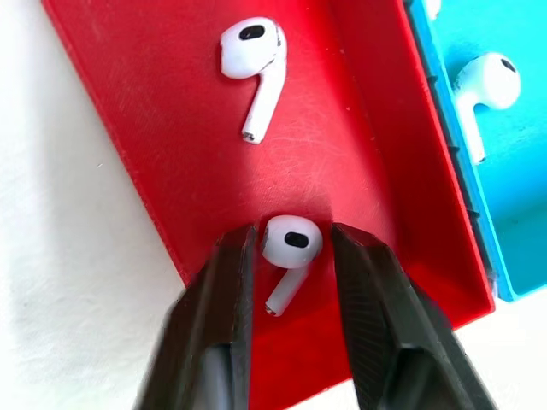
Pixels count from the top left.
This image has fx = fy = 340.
How far from the camera would you say the red tray @ 153,128 is? In cm, please.
9.9 cm

In this image, which is closer: the spot at 525,140 or the earbuds @ 290,243?
The earbuds @ 290,243

Depth to the spot at 309,132, please. In cm, please.
10.6 cm

Is the spot at 295,57 in front of the spot at 533,217, as seen from the camera? Reply YES or NO.
YES

Checking: how far is the spot at 315,235 from my camera right now? In cm, please.
10.1 cm

For this image, determine the depth of the spot at 55,369. In cm, please.
10.6 cm

Estimate the distance that separates the red tray @ 153,128 and the earbuds @ 290,243. In cm, please.
5.3 cm

How long would a straight line from the spot at 295,57 to the spot at 533,217 be? In cm, please.
10.7 cm

